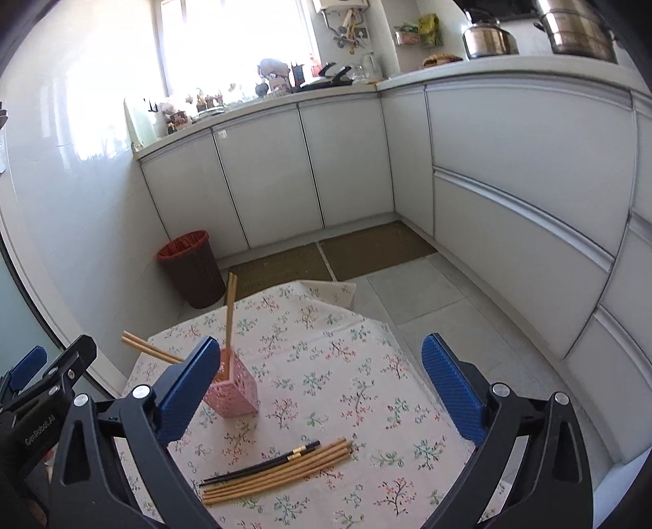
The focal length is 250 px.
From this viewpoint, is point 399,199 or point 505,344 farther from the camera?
point 399,199

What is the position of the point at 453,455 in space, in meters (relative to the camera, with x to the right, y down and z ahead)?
(0.177, 0.250, 0.232)

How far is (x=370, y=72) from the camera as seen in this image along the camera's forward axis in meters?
1.185

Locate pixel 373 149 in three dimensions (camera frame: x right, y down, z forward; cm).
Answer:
(25.4, -58.8, 112.3)

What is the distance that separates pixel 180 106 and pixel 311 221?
4.025 feet

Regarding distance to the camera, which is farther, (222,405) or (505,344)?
(505,344)

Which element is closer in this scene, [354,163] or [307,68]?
[354,163]

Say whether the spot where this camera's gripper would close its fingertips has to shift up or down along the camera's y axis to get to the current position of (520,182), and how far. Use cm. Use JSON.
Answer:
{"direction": "up", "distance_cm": 25.5}

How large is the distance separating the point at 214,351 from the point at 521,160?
0.693m

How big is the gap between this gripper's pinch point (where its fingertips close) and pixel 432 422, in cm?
28.5

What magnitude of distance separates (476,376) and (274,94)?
1661 mm

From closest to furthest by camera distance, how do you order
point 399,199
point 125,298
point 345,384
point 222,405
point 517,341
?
point 222,405, point 345,384, point 517,341, point 125,298, point 399,199

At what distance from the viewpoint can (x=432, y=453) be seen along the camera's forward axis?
245 mm

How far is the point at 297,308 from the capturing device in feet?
1.797

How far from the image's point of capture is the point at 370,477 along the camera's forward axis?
0.240m

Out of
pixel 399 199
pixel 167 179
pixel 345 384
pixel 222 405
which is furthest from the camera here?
pixel 399 199

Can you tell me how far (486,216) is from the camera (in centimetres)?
63.7

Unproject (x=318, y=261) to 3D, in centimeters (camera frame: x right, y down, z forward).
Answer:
(-1.9, -3.5, 119.9)

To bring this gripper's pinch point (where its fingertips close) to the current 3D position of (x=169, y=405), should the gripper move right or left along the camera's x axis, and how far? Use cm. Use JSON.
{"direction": "left", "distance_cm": 5.1}

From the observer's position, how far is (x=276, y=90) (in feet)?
4.086

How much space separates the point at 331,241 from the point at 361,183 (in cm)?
34.5

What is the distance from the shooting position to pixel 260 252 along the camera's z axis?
1.307m

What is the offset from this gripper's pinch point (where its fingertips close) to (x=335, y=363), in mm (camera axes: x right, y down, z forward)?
(22, 128, 288)

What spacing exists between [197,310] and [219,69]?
1.577m

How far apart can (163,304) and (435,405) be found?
3.525 feet

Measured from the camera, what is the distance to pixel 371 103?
0.993 meters

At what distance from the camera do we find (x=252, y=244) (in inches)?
49.89
